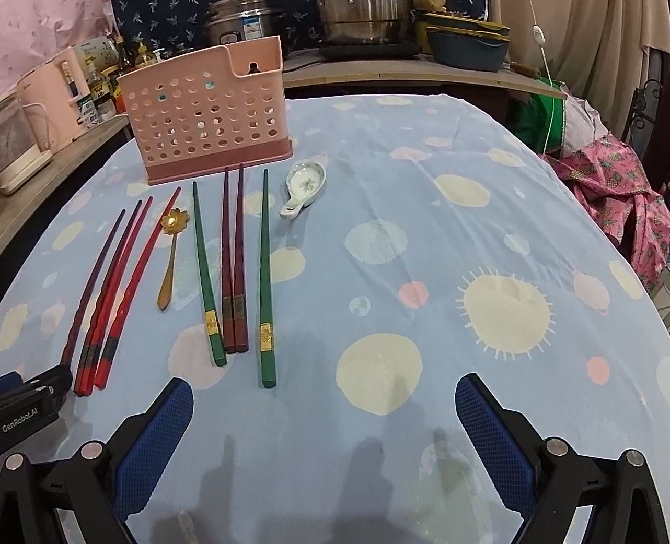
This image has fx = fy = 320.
distance from the green chopstick near (265, 274) to the surface at (116, 465) (inches): 6.8
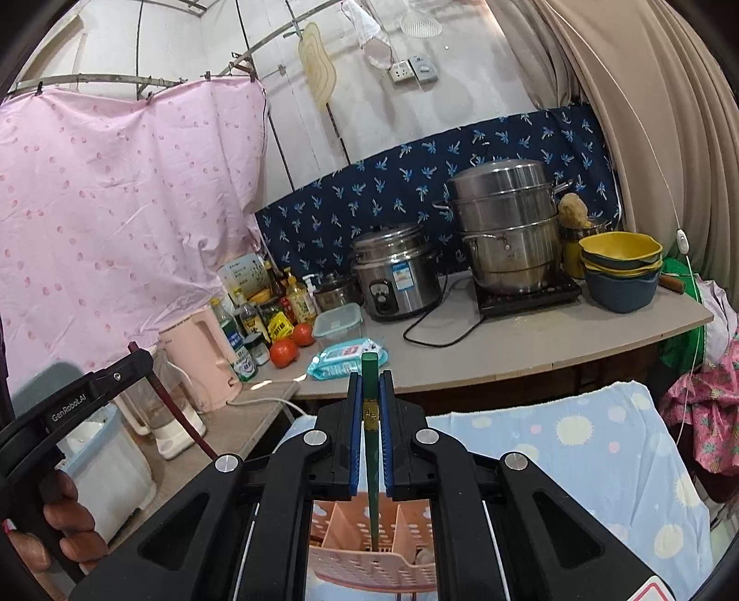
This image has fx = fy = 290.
distance from the surface at (297, 461) to the surface at (326, 349) (inches): 27.4
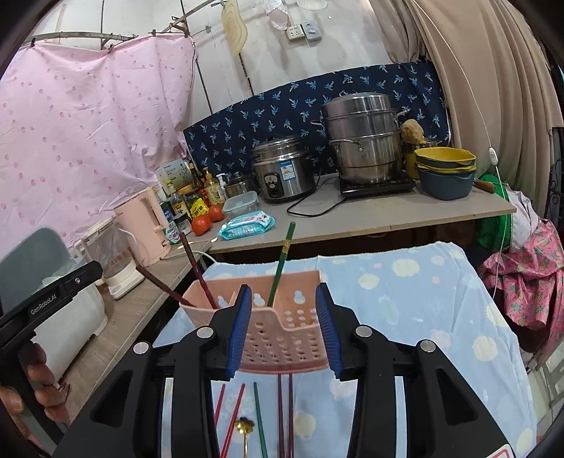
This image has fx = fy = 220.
distance from the light blue cloth near (405, 303) to the pink plastic utensil holder near (278, 324) (inches): 9.8
